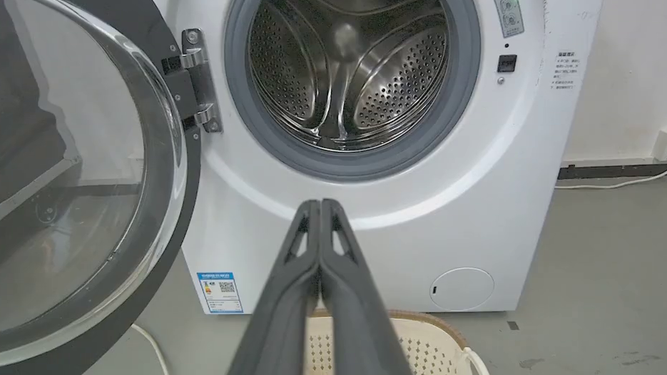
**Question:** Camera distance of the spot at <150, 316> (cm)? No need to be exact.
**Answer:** 72 cm

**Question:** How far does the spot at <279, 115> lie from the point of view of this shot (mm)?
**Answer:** 542 mm

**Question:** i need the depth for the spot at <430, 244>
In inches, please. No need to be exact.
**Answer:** 23 in

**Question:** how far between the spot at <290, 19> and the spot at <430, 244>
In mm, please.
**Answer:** 536 mm

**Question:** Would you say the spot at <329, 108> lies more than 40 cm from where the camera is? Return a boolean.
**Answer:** true

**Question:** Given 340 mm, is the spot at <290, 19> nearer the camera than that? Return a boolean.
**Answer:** false

